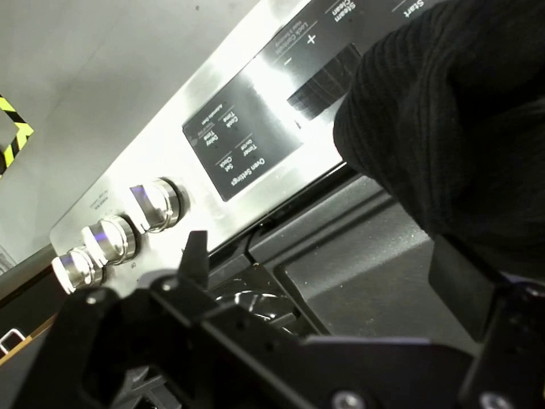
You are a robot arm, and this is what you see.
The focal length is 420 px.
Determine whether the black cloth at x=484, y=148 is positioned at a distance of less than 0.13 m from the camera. No
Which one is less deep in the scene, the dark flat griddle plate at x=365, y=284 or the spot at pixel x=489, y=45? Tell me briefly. The spot at pixel x=489, y=45 is nearer the lens.
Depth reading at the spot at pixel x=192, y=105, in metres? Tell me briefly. Roughly 0.354 m.
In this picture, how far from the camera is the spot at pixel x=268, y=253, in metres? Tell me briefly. Its depth is about 0.326 m.
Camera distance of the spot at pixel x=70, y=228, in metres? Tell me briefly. Approximately 0.460 m.
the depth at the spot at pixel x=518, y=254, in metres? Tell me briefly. Roughly 0.174 m.
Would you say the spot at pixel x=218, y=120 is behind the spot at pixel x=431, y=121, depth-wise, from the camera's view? Yes
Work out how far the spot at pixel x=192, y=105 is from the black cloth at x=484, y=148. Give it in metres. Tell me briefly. Roughly 0.239 m.
